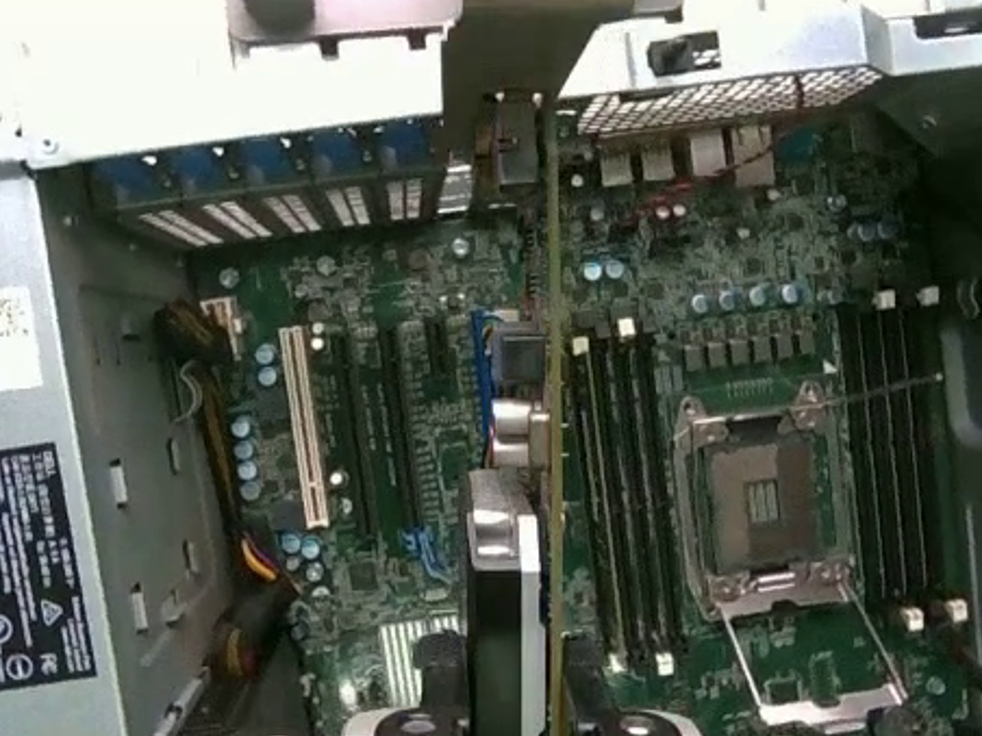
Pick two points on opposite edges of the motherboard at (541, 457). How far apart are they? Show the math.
Real size ≈ 32.0 cm
Edge pixels: (237, 470), (947, 440)
Size in pixels = √((947 − 237)² + (470 − 440)²) = 711 px
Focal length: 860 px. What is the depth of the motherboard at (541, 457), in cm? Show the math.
Distance = focal length × real size / size in pixels = 860 × 32.0 / 711 = 38.7 cm
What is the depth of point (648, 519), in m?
0.383
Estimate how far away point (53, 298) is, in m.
0.224
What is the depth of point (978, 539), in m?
0.384
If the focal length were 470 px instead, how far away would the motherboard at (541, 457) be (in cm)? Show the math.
Distance = focal length × real size / size in pixels = 470 × 32.0 / 711 = 21.2 cm
